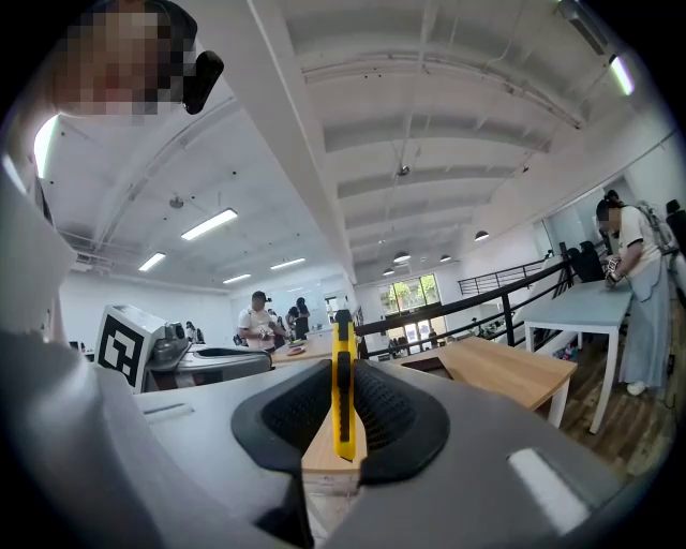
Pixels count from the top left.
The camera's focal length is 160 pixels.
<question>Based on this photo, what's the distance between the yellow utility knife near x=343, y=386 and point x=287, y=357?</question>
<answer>The yellow utility knife near x=343, y=386 and point x=287, y=357 sit about 1.89 m from each other.</answer>
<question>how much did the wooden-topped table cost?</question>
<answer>Can't tell from the photo.</answer>
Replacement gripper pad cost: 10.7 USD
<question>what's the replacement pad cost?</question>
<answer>10.7 USD</answer>
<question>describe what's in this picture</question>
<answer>A fisheye view from a gripper holding a yellow utility knife in a bright white room with tables, a black railing and several people standing around.</answer>
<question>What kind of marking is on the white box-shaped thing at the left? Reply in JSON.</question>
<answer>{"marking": "square fiducial-style tag", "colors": ["black", "white"]}</answer>
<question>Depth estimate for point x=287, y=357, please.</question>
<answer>Point x=287, y=357 is at a depth of 1.68 m.</answer>
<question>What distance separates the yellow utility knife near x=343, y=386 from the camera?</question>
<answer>Measured from the camera, the yellow utility knife near x=343, y=386 is 0.10 m away.</answer>
